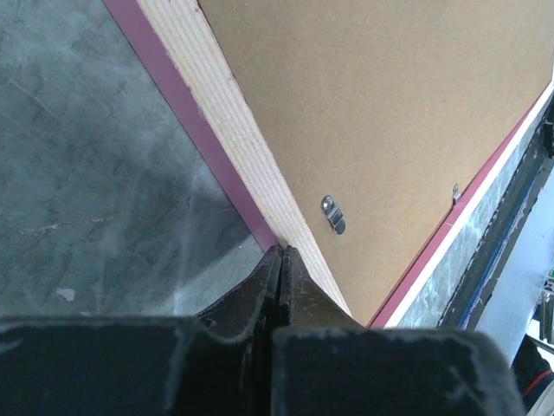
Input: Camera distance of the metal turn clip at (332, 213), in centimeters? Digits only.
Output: 17.6
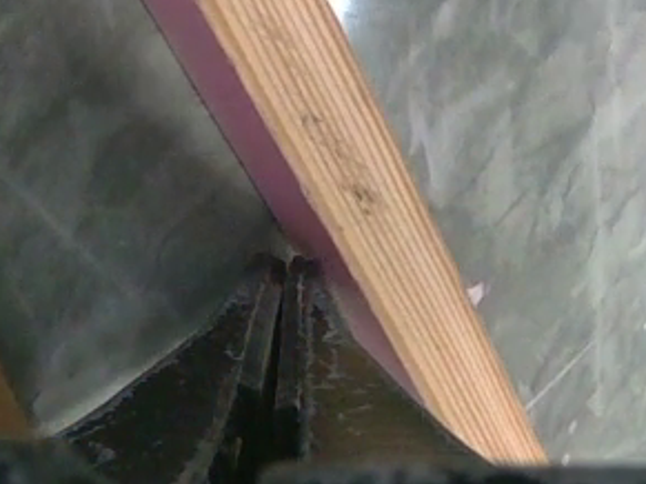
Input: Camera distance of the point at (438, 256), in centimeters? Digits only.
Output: 15.7
